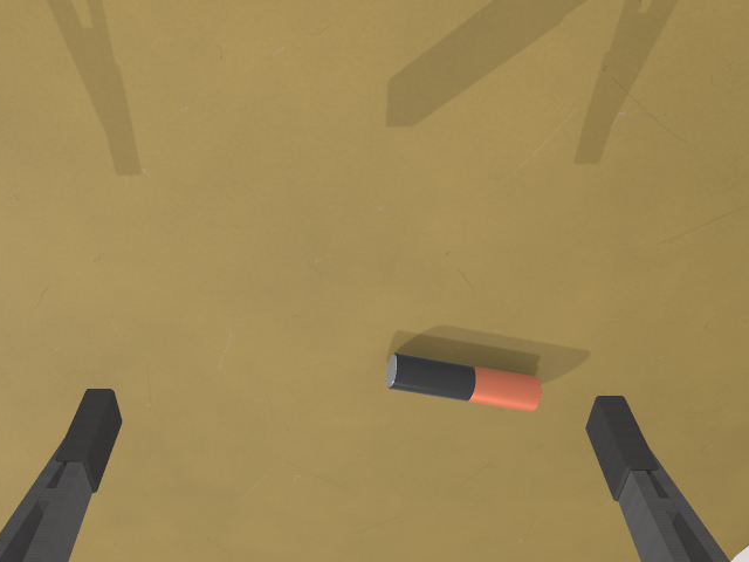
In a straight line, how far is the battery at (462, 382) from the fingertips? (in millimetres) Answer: Around 57 mm.
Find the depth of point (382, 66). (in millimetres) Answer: Around 139 mm.
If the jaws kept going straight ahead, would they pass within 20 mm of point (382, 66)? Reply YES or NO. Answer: NO.
